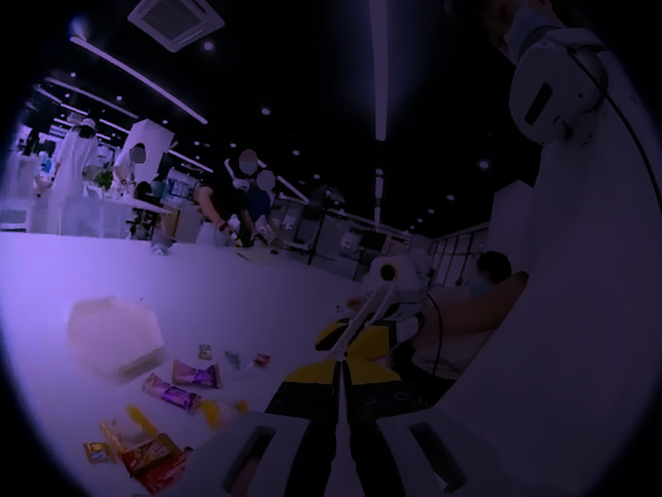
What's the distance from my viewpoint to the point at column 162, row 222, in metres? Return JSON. {"result_m": 2.88}
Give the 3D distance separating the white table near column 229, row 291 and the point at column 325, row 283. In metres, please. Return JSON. {"result_m": 0.83}
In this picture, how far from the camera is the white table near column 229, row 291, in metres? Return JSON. {"result_m": 0.69}
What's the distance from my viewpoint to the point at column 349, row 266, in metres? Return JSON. {"result_m": 5.11}
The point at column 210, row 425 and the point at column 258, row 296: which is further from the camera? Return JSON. {"result": "point at column 258, row 296"}
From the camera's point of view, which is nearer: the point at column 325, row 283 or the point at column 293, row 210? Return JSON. {"result": "point at column 325, row 283"}
